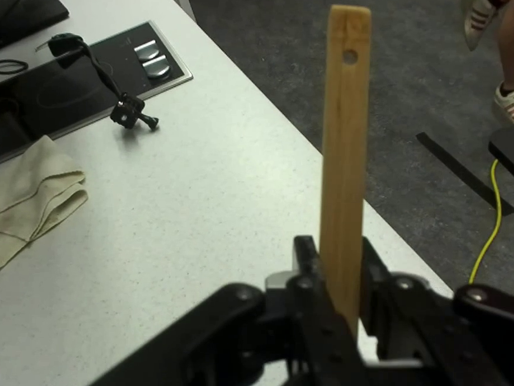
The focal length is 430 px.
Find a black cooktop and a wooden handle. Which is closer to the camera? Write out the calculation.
Black cooktop: at (49, 100), depth: about 75.2 cm
Wooden handle: at (347, 58), depth: about 14.1 cm
Compare the depths: 14.1 < 75.2
Closer: wooden handle
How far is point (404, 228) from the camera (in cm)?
146.9
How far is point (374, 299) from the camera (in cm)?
13.2
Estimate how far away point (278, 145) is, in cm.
51.7
